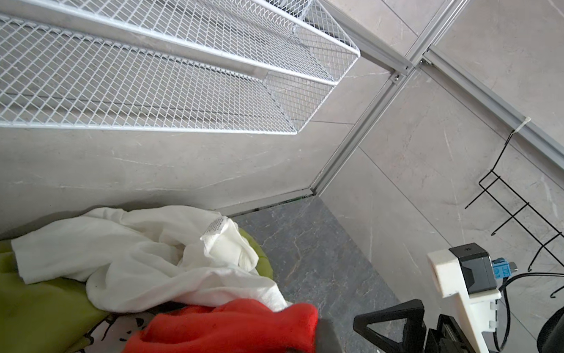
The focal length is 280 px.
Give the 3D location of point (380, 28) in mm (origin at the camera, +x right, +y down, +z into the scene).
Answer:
(196, -271, 542)

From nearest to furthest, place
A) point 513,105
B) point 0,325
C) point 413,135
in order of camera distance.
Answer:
1. point 0,325
2. point 513,105
3. point 413,135

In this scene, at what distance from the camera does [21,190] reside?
0.366m

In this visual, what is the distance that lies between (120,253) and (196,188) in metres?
0.201

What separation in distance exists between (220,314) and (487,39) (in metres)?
0.757

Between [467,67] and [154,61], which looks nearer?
[154,61]

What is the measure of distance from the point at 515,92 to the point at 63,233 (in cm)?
82.4

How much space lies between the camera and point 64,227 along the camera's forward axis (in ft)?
1.264

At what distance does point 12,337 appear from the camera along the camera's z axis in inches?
11.26

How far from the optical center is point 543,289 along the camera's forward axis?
548 mm

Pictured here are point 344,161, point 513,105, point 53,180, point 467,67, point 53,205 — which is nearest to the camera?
point 53,180

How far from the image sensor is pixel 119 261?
13.85 inches

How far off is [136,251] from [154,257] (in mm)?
26

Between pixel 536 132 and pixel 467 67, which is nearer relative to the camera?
pixel 536 132

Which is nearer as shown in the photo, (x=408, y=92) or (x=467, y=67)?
(x=467, y=67)

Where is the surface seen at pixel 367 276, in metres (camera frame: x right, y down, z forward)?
(0.228, 0.245, 0.721)

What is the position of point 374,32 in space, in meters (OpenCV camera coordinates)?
(0.183, -0.263, 0.539)

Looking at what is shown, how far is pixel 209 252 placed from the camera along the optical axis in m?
0.348

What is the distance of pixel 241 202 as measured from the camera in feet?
2.280

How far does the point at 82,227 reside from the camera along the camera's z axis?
1.272ft

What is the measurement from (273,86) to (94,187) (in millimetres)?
278

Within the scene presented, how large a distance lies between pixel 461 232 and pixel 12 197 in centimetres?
81.0

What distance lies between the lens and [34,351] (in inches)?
10.95
